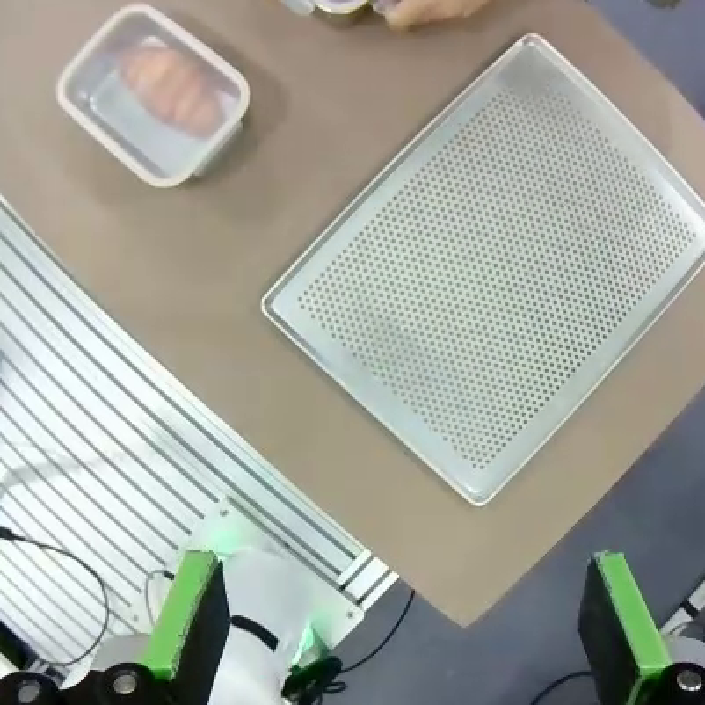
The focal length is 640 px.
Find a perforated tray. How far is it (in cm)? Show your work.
Pixel: (496, 269)
Edges: (391, 164), (609, 370)
Size in pixels = sqrt((609 - 391)**2 + (370 - 164)**2) = 300 px
Physical size ~ 30.8 cm
Depth = focal length * physical size / size in pixels = 640 * 30.8 / 300 = 65.7 cm
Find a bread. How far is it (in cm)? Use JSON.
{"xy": [173, 85], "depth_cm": 54.3}
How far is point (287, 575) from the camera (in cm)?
76.2
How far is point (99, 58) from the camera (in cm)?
54.1
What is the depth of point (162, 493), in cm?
77.8
